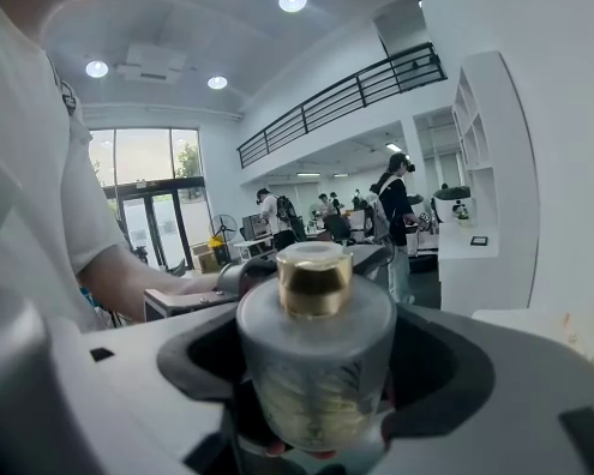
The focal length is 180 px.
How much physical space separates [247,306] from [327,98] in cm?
425.1

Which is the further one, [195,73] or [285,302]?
[195,73]

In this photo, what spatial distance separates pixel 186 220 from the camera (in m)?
4.694

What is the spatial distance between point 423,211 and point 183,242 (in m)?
5.422

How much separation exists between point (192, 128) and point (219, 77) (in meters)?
1.764

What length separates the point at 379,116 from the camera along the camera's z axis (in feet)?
8.257

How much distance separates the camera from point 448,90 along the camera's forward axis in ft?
5.328

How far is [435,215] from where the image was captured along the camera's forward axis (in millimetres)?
2000

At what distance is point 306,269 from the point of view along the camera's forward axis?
72 mm

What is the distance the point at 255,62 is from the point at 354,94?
8.303ft

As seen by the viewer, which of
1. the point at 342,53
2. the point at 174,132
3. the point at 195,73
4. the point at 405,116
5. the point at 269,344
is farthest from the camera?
the point at 174,132

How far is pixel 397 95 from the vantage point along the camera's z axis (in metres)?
2.185

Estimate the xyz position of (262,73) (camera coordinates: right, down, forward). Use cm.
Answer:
(-100.0, -405.6, 350.2)

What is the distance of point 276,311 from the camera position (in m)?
0.082

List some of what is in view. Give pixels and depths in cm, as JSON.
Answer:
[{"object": "small bottle", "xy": [313, 362], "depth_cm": 6.5}]

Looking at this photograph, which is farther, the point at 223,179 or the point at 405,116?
the point at 223,179

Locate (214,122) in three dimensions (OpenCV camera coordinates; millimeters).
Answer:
(-2653, -3450, 4772)

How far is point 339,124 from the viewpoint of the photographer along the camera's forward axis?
10.149 feet
